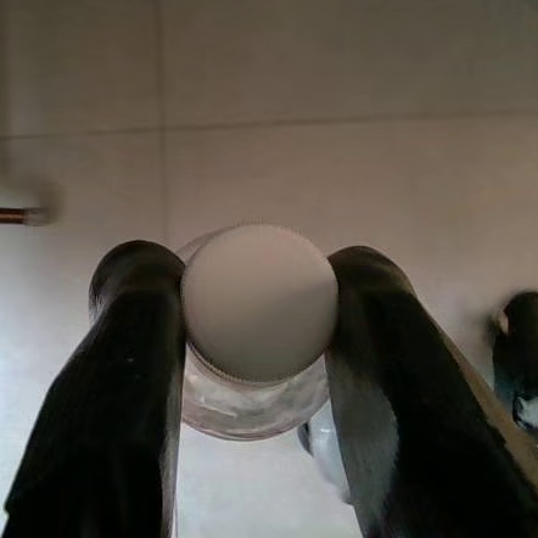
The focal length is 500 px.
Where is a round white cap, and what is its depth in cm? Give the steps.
Location: (258, 285)
Opposite edges: (259, 225), (259, 381)
Apparent span = 381 − 225 = 156 px
True span ≈ 2.8 cm
Depth = focal length × true span ÷ apparent span = 500 × 2.8 ÷ 156 = 9.0 cm
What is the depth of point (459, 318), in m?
0.60
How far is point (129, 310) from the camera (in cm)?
7.5
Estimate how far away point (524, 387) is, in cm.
54.9
